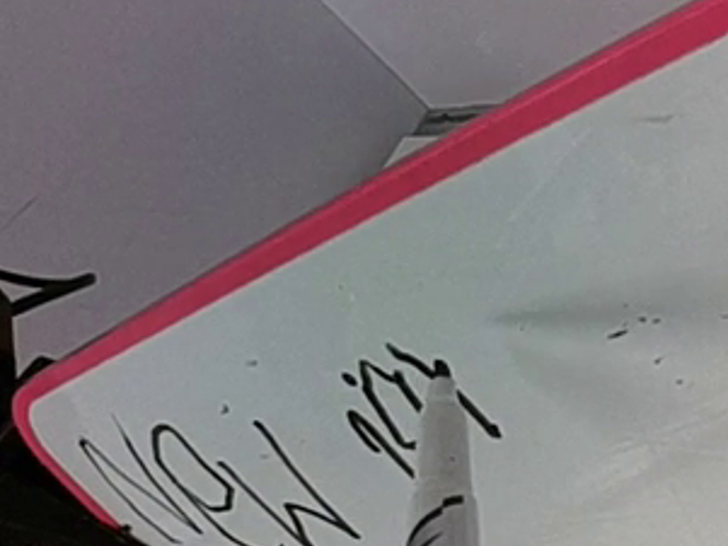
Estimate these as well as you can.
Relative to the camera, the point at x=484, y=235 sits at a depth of 15.0 cm.
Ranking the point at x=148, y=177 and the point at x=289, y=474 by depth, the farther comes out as the point at x=148, y=177.
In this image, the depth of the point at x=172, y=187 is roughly 75.9 cm.
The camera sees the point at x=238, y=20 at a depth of 77.4 cm.
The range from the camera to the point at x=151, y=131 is 74.2 cm.
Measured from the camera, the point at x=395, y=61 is 82.9 cm away.
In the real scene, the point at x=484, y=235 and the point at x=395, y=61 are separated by 71.0 cm, point to point.
